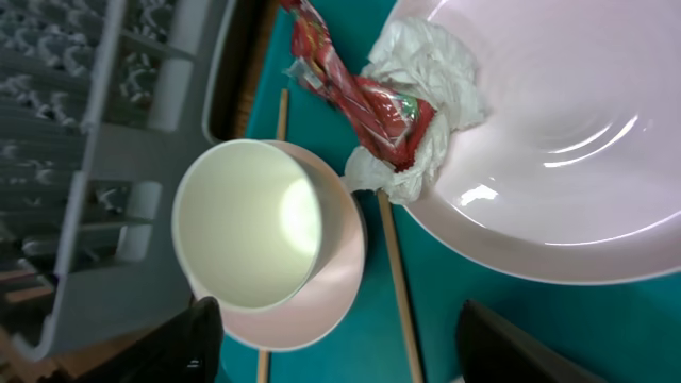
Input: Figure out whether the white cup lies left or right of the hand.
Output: left
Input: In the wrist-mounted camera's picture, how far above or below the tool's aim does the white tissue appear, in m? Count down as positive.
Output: -0.057
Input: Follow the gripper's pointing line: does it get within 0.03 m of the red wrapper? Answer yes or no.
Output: No
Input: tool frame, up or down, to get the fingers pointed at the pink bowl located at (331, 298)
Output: down
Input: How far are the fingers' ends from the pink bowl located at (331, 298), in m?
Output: 0.116
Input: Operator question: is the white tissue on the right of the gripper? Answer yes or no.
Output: Yes
